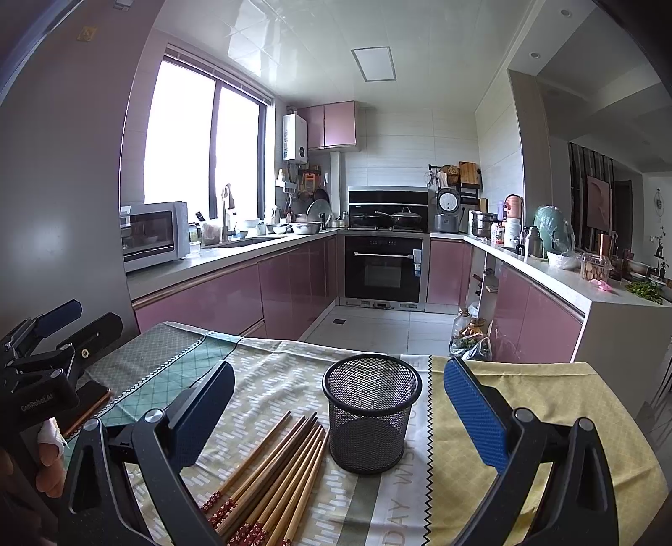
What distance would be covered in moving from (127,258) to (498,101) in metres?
2.737

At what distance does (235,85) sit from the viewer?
1.566 m

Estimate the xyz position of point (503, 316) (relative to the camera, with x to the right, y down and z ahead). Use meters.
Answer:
(0.873, 0.137, 1.153)

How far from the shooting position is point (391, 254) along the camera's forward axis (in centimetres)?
244.7

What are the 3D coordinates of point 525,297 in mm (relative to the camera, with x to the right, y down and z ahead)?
(785, 30, 872)

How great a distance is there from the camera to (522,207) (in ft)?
4.597

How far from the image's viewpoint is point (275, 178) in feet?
7.720

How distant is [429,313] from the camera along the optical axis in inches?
97.57

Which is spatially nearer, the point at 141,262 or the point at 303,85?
the point at 141,262

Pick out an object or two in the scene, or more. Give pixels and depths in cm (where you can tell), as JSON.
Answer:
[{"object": "flat ceiling panel", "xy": [374, 64]}, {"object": "grey tiled floor", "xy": [378, 327], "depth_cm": 223.2}, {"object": "microwave", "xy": [153, 234], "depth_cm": 80.9}, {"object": "black built-in oven", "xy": [383, 271], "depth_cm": 251.9}, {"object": "large window", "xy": [202, 138]}]

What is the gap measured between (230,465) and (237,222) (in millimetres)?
1865

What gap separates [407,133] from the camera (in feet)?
8.221

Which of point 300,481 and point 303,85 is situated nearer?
point 300,481

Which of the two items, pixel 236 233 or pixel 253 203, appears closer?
pixel 236 233

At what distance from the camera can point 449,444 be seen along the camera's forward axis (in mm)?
237

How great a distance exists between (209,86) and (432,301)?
284.4cm

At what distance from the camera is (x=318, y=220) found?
2.436 m

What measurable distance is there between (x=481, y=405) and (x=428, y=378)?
313 mm
